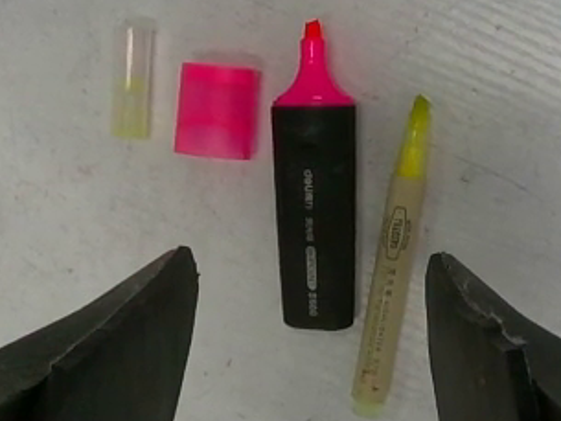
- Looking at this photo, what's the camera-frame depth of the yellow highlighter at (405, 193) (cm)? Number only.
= 22.6
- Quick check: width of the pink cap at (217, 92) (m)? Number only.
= 0.025
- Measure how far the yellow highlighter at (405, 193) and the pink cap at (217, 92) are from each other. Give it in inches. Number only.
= 2.7
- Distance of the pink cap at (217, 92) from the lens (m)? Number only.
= 0.234
